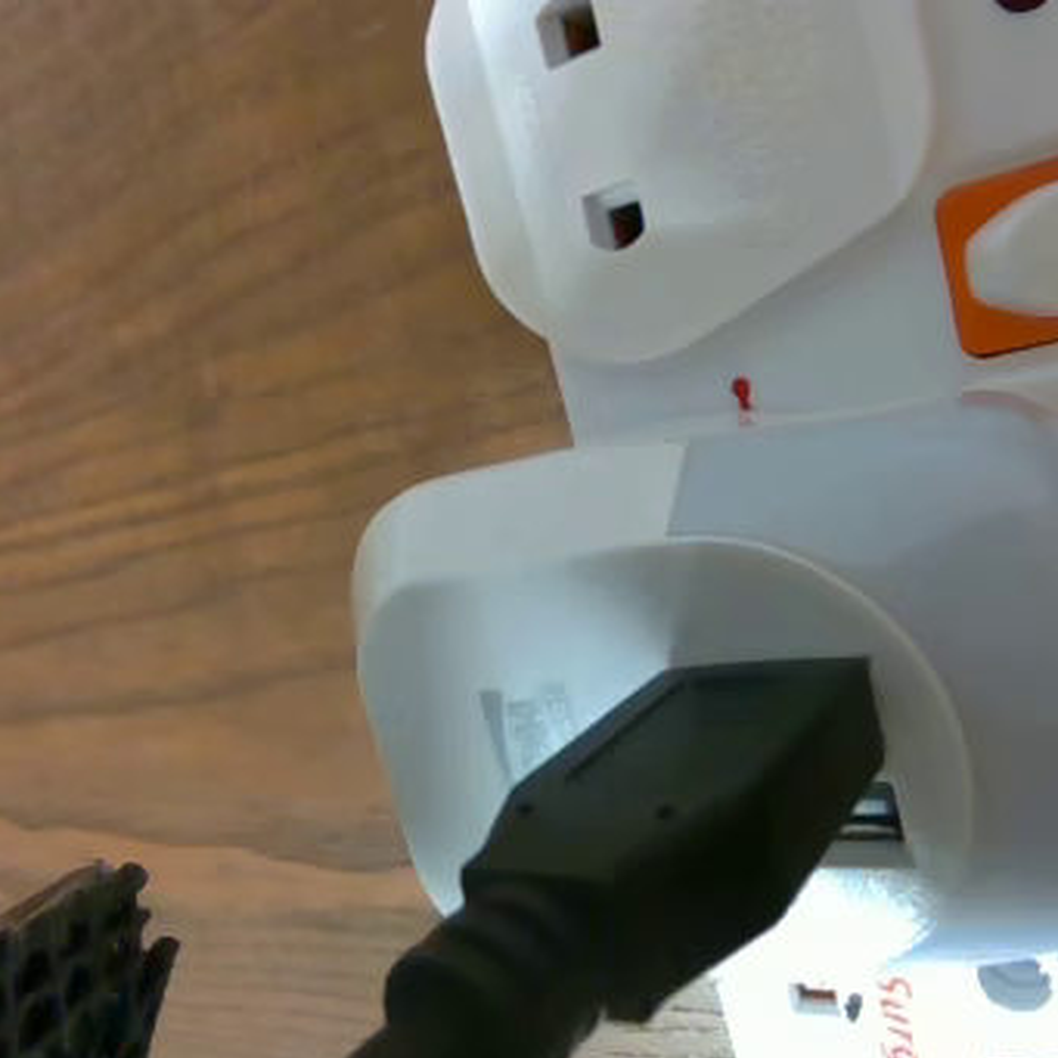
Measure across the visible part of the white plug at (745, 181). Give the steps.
Physical size ≈ 4.5 cm
Edge pixels: (457, 181), (913, 181)
Size in the image = 913 − 457 = 456 px
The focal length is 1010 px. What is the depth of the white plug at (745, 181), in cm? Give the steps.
Distance = focal length × physical size / size in the image = 1010 × 4.5 / 456 = 10.0 cm
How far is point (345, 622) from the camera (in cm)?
16.9
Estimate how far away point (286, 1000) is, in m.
0.20
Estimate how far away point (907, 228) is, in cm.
8.9
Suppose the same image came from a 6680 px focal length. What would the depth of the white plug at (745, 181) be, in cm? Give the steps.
Distance = focal length × physical size / size in the image = 6680 × 4.5 / 456 = 65.9 cm
